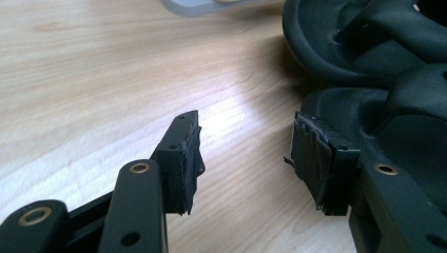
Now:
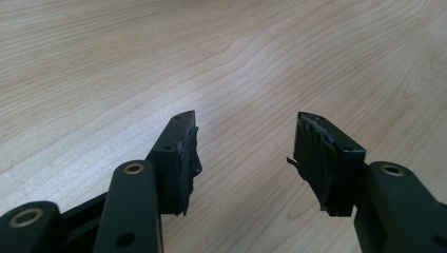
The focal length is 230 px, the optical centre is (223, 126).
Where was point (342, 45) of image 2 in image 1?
hidden
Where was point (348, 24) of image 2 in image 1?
hidden
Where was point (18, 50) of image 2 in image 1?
[80, 67]
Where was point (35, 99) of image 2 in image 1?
[90, 108]
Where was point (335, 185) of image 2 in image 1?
on the gripper
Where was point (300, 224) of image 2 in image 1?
[305, 237]
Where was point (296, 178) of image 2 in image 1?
[303, 196]
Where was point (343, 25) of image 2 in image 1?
hidden
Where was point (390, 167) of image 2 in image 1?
on the gripper
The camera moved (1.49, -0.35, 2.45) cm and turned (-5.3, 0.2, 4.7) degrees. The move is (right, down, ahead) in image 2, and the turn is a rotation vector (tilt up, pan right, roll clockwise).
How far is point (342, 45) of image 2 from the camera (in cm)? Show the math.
In image 1: hidden, so can't triangulate
Depth ≈ 23.0 cm
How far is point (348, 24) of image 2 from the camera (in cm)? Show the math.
In image 1: hidden, so can't triangulate
Depth ≈ 24.5 cm
